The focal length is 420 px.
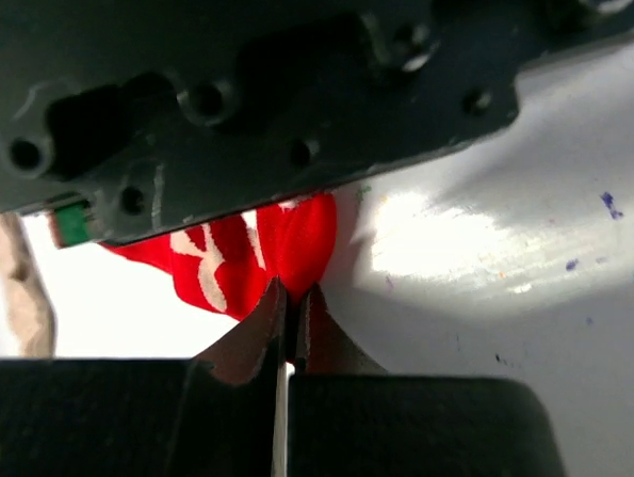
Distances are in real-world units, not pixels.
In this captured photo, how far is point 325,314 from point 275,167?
68 millimetres

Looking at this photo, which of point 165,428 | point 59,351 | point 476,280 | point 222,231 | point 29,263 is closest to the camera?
point 165,428

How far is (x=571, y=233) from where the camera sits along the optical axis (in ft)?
0.325

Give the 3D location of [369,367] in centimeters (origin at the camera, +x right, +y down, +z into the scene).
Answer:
(1.0, 2.4, 7.7)

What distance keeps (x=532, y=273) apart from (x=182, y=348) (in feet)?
0.580

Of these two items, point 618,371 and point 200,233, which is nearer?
point 618,371

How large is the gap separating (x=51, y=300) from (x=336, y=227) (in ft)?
1.058

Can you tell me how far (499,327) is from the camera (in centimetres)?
11.1

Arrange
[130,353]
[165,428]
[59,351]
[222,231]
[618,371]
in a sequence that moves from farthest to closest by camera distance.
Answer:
1. [59,351]
2. [130,353]
3. [222,231]
4. [618,371]
5. [165,428]

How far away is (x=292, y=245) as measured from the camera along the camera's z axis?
13.8cm

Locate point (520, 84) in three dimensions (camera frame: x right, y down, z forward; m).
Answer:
(0.051, -0.039, 0.105)

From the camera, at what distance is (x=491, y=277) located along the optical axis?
4.42 inches

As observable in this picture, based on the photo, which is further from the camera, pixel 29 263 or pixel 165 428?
pixel 29 263

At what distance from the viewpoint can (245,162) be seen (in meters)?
0.048

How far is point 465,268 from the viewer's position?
0.383 feet

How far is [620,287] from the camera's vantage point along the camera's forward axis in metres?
0.093

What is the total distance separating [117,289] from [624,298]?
26.6cm

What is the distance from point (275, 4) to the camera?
0.133ft

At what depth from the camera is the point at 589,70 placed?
9.5 cm

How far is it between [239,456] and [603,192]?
0.094 m

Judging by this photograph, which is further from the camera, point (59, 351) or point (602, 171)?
point (59, 351)

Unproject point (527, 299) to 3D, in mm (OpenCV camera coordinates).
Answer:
(54, 16, 106)

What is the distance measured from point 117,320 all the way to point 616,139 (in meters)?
0.277
